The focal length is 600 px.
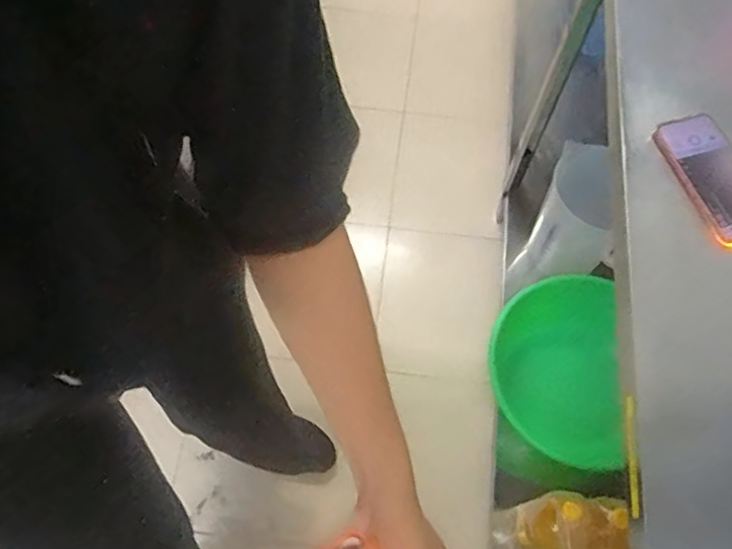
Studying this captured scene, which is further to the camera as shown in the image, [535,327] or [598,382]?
[535,327]

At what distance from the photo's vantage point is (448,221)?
1.569 metres

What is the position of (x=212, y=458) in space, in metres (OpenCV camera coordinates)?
(-0.325, 0.388, 1.288)

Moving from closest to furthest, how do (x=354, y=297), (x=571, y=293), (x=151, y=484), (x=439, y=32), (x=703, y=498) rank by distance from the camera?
(x=354, y=297) → (x=151, y=484) → (x=703, y=498) → (x=571, y=293) → (x=439, y=32)

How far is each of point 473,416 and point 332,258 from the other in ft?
3.108

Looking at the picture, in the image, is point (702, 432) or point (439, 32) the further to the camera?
point (439, 32)

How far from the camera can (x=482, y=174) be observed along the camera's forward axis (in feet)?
5.094

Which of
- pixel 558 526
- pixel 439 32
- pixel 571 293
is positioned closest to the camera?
pixel 558 526

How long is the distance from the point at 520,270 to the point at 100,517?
0.975 m

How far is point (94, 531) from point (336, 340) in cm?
48.4

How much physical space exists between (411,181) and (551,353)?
0.670m

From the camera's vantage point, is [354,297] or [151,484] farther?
[151,484]

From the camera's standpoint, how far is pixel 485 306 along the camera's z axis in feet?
4.563

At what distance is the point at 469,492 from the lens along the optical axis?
4.068 feet

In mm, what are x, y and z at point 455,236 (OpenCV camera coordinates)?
(228, -97, 1531)

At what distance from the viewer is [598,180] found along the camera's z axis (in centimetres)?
101.7

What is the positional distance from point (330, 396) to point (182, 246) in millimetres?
230

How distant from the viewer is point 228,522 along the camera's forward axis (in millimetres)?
1233

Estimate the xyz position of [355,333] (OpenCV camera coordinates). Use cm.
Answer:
(-0.7, 4.3, 43.5)

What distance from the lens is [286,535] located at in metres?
1.225

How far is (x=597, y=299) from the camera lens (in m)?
1.185

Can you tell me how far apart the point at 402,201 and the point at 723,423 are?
37.09 inches

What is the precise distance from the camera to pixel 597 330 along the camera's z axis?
116.5 cm
